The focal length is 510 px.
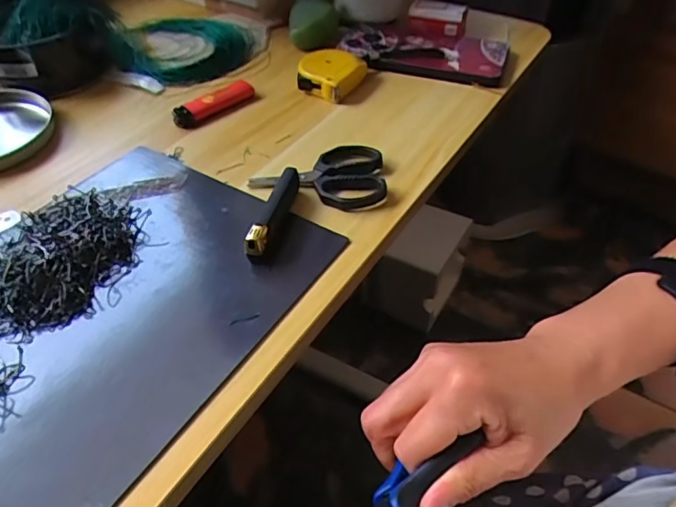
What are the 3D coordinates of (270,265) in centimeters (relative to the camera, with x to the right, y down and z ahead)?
(-4.2, 0.8, 32.0)

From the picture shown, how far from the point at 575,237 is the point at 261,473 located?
3.591ft

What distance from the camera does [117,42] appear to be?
498 millimetres

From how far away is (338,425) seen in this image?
1.102 meters

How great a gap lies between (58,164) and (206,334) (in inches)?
8.82

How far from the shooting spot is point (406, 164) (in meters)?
0.397

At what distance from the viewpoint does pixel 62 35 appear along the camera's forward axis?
0.459 meters

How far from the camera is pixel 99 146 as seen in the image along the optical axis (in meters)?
0.417

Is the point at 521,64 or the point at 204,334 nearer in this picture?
the point at 204,334

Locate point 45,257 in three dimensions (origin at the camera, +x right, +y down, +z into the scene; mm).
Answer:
(-169, 2, 293)

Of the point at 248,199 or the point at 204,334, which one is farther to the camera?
the point at 248,199

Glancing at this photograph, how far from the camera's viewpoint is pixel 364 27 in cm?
53.8

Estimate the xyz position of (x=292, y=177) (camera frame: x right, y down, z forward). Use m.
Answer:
(-0.032, -0.054, 0.361)

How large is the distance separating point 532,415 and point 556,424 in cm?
1.7

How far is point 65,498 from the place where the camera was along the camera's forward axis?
0.223 metres

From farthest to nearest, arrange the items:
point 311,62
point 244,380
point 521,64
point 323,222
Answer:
point 521,64 > point 311,62 > point 323,222 > point 244,380

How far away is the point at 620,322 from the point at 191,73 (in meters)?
0.415

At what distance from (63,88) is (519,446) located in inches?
18.59

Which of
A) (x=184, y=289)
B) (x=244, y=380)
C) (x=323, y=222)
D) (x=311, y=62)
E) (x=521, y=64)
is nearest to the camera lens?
(x=244, y=380)

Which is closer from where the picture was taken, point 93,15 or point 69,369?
point 69,369

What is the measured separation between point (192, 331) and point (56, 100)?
0.298 m

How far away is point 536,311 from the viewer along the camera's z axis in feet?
4.434

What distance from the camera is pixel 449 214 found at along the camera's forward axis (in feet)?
4.028
